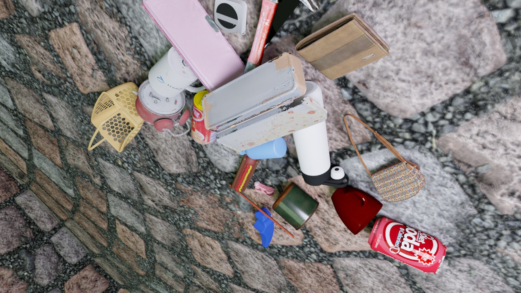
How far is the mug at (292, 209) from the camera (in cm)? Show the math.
Opposite edges: (281, 193), (310, 218)
Physical size ≈ 9.2 cm
Size in the image = sqrt((310 - 281)^2 + (218 - 193)^2) = 38 px
Focal length ≈ 370 px
Depth = focal length * physical size / size in the image = 370 * 9.2 / 38 = 89.6 cm
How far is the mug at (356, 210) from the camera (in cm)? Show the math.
Opposite edges: (337, 188), (370, 221)
Physical size ≈ 9.7 cm
Size in the image = sqrt((370 - 337)^2 + (221 - 188)^2) = 47 px
Depth = focal length * physical size / size in the image = 370 * 9.7 / 47 = 76.4 cm
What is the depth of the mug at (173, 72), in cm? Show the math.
Opposite edges: (170, 47), (204, 89)
Physical size ≈ 11.9 cm
Size in the image = sqrt((204 - 170)^2 + (89 - 47)^2) = 54 px
Depth = focal length * physical size / size in the image = 370 * 11.9 / 54 = 81.5 cm
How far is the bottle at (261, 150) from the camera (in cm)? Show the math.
Opposite edges: (238, 154), (283, 139)
Physical size ≈ 11.0 cm
Size in the image = sqrt((283 - 238)^2 + (154 - 139)^2) = 47 px
Depth = focal length * physical size / size in the image = 370 * 11.0 / 47 = 86.6 cm
